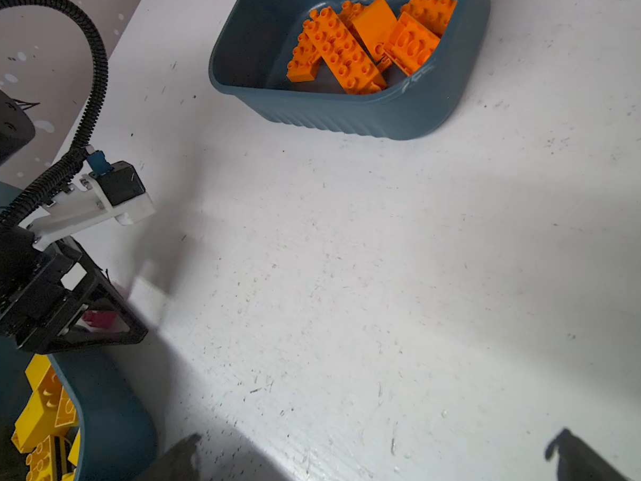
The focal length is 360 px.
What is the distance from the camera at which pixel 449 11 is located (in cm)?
28.1

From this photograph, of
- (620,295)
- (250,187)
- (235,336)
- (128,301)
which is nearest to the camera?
(620,295)

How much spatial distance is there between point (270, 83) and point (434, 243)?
10.16 inches

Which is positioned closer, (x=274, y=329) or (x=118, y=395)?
(x=274, y=329)

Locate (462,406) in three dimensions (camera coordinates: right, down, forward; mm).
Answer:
(84, 92, 198)

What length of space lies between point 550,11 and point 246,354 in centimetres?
34.3

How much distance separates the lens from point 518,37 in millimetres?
252

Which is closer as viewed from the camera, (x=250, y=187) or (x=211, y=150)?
(x=250, y=187)

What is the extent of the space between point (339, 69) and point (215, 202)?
181 mm

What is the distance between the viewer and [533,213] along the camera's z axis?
0.208 m

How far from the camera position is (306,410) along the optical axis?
0.257 m

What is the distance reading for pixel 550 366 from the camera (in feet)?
0.582

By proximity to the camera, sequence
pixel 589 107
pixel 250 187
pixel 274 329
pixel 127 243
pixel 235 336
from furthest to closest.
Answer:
pixel 127 243 → pixel 250 187 → pixel 235 336 → pixel 274 329 → pixel 589 107

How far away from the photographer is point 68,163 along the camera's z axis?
32.6cm

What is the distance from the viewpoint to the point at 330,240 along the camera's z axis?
29.4 centimetres

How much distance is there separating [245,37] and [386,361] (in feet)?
1.057

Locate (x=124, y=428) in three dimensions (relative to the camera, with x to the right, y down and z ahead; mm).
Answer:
(-147, 136, 302)

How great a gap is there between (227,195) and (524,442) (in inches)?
12.97

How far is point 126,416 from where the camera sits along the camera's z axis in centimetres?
31.0

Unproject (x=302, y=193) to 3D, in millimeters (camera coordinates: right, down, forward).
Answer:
(-13, -39, 331)

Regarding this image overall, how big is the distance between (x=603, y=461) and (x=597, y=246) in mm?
153

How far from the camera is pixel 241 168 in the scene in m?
0.393
